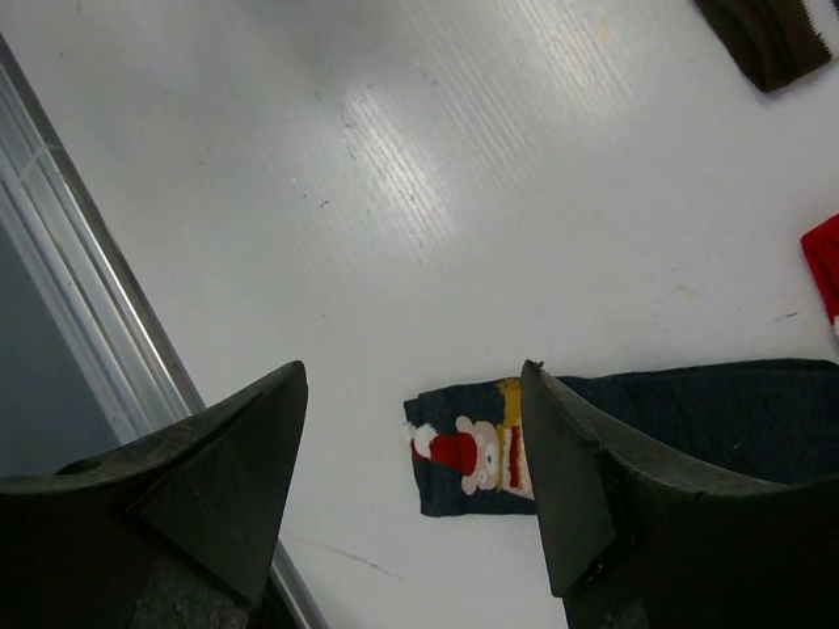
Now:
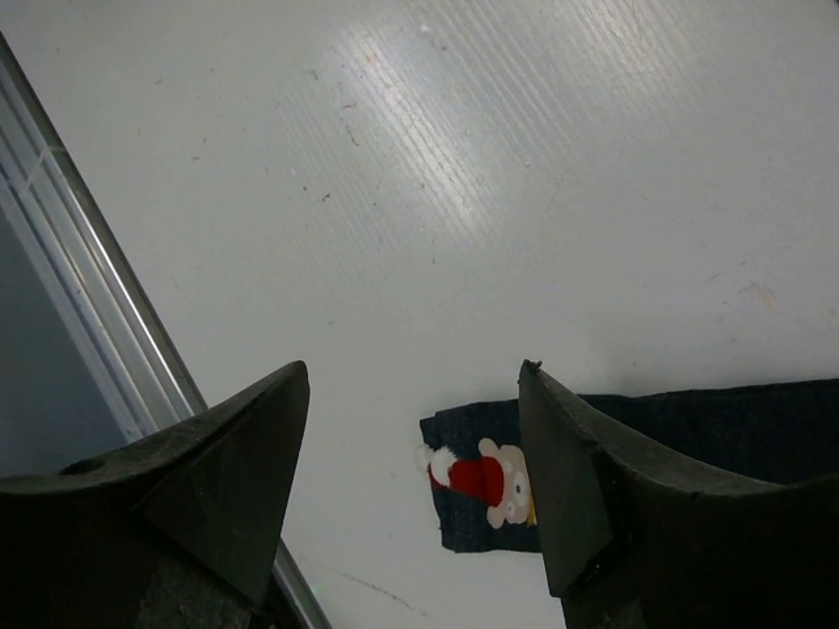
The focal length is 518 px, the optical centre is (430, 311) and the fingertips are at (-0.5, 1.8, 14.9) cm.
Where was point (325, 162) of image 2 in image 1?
[325, 173]
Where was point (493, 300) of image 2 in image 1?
[471, 297]
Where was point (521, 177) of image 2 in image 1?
[497, 194]
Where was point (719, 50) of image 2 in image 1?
[657, 101]
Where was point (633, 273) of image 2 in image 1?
[588, 276]
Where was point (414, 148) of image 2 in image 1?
[406, 165]
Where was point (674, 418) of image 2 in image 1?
[619, 395]
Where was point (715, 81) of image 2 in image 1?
[653, 126]
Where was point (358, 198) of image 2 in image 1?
[354, 206]
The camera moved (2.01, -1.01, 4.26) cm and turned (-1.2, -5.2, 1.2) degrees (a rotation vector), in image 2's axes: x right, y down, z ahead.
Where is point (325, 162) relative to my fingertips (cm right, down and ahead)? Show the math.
Match in image 1: (325, 173)
Lens distortion: small
Corrected for the turn = (325, 173) rotated by (1.2, 5.2, -1.2) degrees = (370, 165)
Disparity in x = 370 - 325 = 45 px
Pixels from centre = 370 - 430 = -60 px
Depth = (focal length × move right - pixels from centre × move ahead) / disparity = (518 × 2.01 - (-60) × 4.26) / 45 = (1041.18 - (-255.6)) / 45 = 1296.78 / 45 = 28.8 cm
Right of the camera = (x - centre x) × depth / focal length = (325 - 430) × 28.8 / 518 = -5.8 cm
Down from the camera = (y - centre y) × depth / focal length = (162 - 311) × 28.8 / 518 = -8.3 cm
From the fingertips = (right, down, depth) - fingertips = (-5.8, -8.3, 28.8) - (-0.5, 1.8, 14.9) = (-5.3, -10.1, 13.9) cm
Between the fingers? no
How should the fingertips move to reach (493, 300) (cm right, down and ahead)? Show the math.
Match in image 1: (471, 297)
Lens distortion: small
Corrected for the turn = (471, 297) rotated by (1.2, 5.2, -1.2) degrees = (518, 285)
Disparity in x = 518 - 493 = 25 px
Pixels from centre = 518 - 430 = 88 px
Depth = (focal length × move right - pixels from centre × move ahead) / disparity = (518 × 2.01 - 88 × 4.26) / 25 = (1041.18 - 374.88) / 25 = 666.3 / 25 = 26.7 cm
Right of the camera = (x - centre x) × depth / focal length = (493 - 430) × 26.7 / 518 = 3.2 cm
Down from the camera = (y - centre y) × depth / focal length = (300 - 311) × 26.7 / 518 = -0.6 cm
From the fingertips = (right, down, depth) - fingertips = (3.2, -0.6, 26.7) - (-0.5, 1.8, 14.9) = (3.7, -2.4, 11.8) cm
Between the fingers? no
